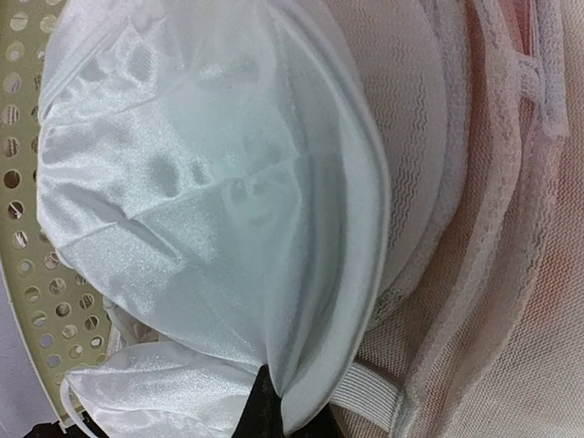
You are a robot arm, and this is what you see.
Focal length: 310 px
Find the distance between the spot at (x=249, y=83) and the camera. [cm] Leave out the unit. 8.3
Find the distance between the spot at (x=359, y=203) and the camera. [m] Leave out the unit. 0.077
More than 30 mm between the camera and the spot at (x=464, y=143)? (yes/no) yes
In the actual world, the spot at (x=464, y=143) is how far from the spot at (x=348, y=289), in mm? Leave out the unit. 47
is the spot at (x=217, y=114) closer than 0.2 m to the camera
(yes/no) yes
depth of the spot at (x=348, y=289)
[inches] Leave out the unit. 3.1
